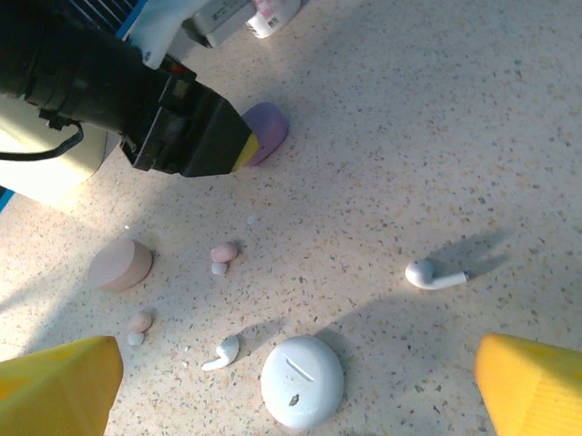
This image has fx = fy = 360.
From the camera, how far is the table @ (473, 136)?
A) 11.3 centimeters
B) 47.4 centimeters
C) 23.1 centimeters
C
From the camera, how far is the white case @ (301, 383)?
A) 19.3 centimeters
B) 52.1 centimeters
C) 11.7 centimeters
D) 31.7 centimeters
A
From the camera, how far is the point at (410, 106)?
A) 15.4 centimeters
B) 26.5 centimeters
B
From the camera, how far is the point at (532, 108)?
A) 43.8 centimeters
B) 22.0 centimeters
B
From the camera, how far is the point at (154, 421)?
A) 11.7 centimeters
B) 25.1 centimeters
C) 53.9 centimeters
B
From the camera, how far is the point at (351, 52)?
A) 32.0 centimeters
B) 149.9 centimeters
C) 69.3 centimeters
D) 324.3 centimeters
A
